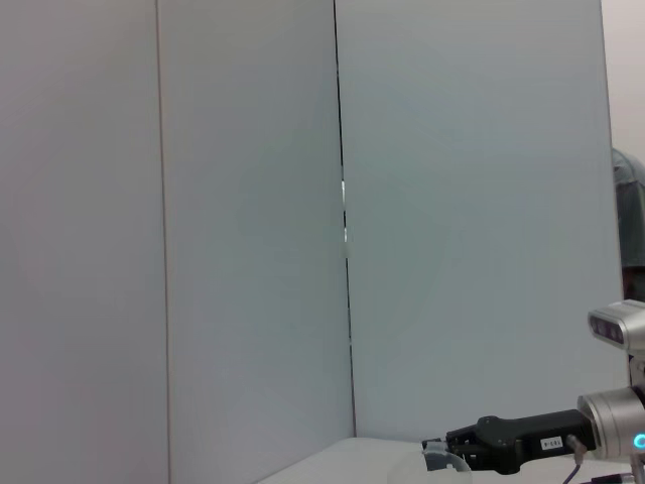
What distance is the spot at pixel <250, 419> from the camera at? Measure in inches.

approximately 29.9 in

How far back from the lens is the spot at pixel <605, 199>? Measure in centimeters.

approximately 79.6 cm

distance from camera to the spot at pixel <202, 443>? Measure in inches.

approximately 27.0 in

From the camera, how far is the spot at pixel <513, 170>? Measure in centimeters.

approximately 85.5 cm

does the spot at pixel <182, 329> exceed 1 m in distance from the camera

nope

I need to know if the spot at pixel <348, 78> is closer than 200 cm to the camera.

yep

